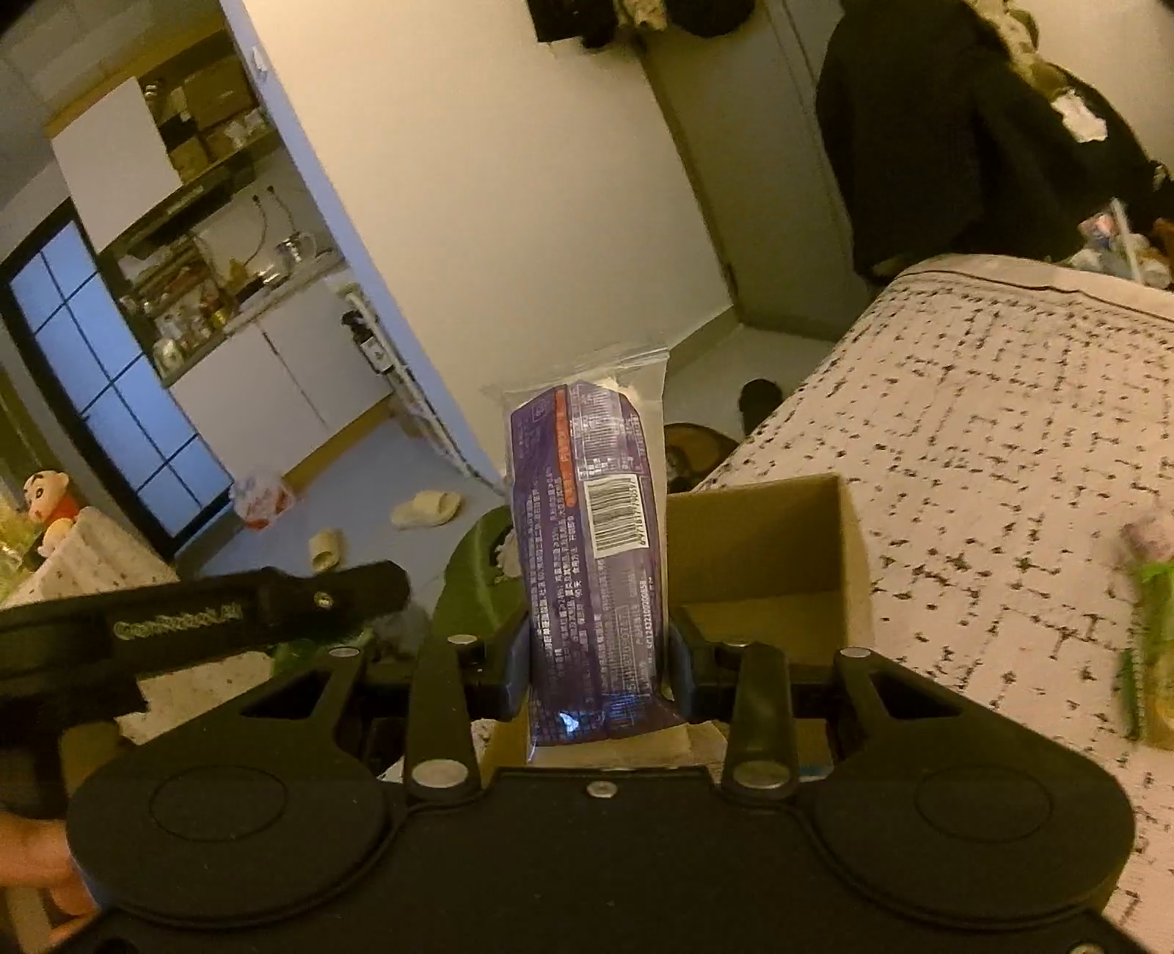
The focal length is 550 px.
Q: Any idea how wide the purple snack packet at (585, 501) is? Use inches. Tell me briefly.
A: I'd estimate 1.3 in.
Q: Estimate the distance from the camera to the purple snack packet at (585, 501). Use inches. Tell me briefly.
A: About 5.0 in from the camera.
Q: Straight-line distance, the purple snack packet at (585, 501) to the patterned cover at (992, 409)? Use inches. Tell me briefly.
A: It's about 15.5 in.
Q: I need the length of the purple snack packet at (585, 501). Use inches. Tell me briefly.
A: Maybe 3.4 in.
